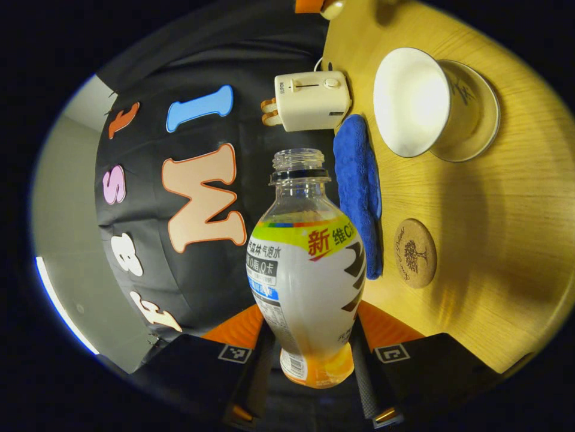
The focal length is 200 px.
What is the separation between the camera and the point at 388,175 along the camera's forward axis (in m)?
0.278

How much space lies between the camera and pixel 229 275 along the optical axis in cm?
72.6

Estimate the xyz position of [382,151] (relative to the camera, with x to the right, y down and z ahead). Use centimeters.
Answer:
(15.8, -12.7, 28.0)

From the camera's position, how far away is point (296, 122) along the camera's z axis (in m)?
0.501

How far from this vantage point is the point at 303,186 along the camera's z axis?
93 millimetres

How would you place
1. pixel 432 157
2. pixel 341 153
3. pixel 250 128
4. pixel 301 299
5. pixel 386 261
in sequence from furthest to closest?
pixel 250 128
pixel 341 153
pixel 386 261
pixel 432 157
pixel 301 299

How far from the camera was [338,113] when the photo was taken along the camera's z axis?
0.437 metres

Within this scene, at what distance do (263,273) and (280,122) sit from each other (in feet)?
2.005

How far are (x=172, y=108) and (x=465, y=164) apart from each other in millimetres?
964

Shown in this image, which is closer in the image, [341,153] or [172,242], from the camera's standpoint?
[341,153]

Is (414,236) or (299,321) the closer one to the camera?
(299,321)

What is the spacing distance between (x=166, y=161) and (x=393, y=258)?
2.751ft

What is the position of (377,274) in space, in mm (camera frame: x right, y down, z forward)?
(191, 144, 362)

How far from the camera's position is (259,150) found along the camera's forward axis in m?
0.653

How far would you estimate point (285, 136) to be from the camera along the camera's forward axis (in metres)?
0.647

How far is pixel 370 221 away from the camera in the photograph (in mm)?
332

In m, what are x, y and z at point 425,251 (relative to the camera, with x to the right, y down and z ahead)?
(0.171, 0.051, 0.190)

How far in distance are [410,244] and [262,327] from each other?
0.236 m

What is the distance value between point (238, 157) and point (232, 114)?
0.680 ft

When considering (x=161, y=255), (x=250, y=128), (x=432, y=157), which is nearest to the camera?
(x=432, y=157)

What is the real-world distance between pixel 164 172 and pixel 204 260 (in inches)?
17.00

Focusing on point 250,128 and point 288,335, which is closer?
point 288,335

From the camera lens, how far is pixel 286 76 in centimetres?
35.0
